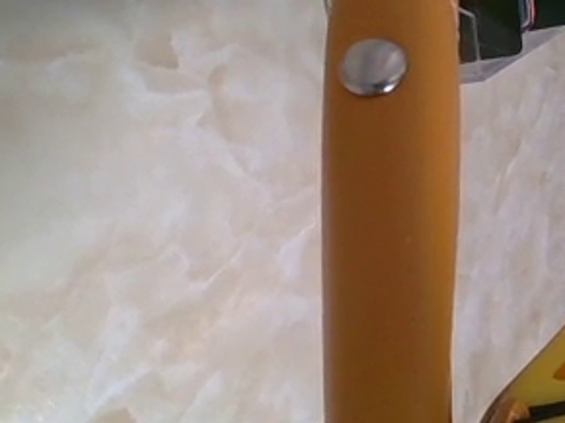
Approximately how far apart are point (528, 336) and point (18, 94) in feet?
1.185

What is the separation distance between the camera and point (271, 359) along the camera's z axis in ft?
0.834

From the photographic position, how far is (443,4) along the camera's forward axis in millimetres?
81

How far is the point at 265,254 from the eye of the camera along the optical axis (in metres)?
0.248

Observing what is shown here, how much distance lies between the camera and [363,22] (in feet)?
0.257

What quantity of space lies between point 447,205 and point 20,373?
5.35 inches

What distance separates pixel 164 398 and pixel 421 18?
0.163 m

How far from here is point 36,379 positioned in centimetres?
18.5

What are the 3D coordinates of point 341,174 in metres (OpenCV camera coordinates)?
(0.006, -0.004, 0.074)

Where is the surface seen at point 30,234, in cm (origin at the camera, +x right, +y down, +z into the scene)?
(-5.6, 0.5, 18.0)

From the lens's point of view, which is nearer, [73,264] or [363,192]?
[363,192]

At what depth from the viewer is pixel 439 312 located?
71mm

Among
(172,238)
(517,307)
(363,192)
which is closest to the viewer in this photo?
(363,192)

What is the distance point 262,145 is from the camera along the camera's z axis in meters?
0.242

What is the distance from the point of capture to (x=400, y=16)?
78 mm

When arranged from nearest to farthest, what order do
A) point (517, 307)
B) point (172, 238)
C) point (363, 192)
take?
point (363, 192)
point (172, 238)
point (517, 307)

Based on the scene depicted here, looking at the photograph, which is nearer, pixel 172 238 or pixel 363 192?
pixel 363 192

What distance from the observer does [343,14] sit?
80 mm

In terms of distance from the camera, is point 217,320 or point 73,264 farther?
point 217,320

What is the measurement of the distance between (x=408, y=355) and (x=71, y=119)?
137 millimetres

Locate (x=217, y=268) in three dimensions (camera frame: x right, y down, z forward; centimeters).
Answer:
(-1.9, 1.6, 23.0)

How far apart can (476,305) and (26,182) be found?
0.265 m
